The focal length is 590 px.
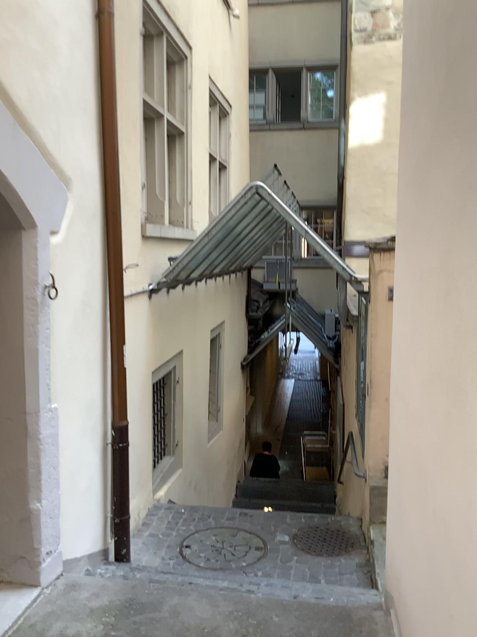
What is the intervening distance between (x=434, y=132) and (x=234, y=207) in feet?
9.79

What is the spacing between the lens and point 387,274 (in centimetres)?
438

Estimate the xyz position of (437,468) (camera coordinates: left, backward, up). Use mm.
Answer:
(-635, -1893, -479)

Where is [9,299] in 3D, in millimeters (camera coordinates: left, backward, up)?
(1088, -2806, 92)

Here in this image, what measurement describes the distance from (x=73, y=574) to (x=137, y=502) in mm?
1427

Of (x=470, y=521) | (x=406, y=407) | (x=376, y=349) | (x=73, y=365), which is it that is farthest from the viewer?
(x=376, y=349)

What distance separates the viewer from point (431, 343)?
2.02 m

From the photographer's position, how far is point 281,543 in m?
4.64

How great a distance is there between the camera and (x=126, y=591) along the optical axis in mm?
3026

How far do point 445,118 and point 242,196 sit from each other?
10.3 ft

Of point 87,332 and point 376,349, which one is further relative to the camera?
point 376,349

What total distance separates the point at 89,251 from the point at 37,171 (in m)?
0.78

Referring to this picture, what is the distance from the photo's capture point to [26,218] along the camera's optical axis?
2.71 metres

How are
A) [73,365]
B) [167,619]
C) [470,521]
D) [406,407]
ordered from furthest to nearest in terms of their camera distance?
1. [73,365]
2. [167,619]
3. [406,407]
4. [470,521]

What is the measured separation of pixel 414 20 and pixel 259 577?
10.0 ft

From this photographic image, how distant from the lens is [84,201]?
341cm

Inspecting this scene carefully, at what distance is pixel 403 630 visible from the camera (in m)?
2.46

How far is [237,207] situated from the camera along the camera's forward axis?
16.0 ft

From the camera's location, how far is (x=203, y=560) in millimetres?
4143

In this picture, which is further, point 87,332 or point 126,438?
point 126,438

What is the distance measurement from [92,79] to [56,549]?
2.67m

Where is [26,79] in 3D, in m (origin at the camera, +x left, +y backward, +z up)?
(0.95, -2.64, 1.07)

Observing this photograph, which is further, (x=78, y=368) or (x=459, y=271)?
(x=78, y=368)
